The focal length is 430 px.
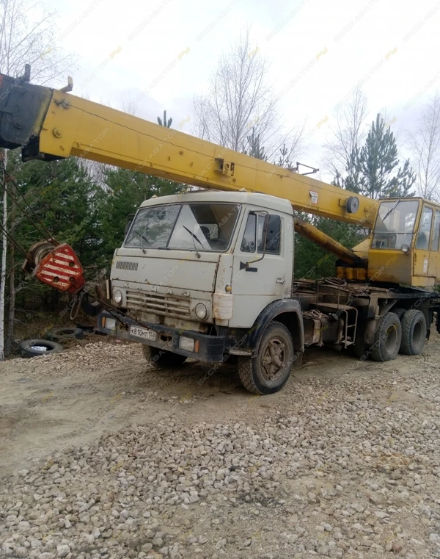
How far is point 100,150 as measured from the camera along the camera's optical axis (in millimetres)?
4578

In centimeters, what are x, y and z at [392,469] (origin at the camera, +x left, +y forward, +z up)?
(-158, 389, -173)

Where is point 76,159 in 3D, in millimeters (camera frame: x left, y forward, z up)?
(4442, 13203, 3726)

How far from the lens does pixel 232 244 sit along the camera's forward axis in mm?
5074

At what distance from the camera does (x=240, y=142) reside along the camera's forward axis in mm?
19391

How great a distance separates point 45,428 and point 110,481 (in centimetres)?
134

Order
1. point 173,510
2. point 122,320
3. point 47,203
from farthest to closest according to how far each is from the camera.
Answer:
point 47,203 → point 122,320 → point 173,510

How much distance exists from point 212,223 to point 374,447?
315 centimetres

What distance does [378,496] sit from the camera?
3.41 m

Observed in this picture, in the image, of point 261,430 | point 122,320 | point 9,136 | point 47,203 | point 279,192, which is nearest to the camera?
point 9,136

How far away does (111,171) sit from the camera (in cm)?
1280

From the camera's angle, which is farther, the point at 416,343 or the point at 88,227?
the point at 88,227

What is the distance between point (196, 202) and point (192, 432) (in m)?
2.85

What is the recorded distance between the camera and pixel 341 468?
390cm

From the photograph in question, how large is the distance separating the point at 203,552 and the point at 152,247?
3789 mm

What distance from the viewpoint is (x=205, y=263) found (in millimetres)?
5039

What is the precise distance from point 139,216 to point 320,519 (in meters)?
4.64

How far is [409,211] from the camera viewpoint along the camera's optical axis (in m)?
8.12

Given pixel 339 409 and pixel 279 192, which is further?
pixel 279 192

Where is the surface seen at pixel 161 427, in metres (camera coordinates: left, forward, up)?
(0.62, 4.57, -1.59)

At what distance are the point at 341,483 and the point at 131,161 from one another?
3892 millimetres

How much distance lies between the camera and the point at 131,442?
4.24 meters

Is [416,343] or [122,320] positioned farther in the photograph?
[416,343]
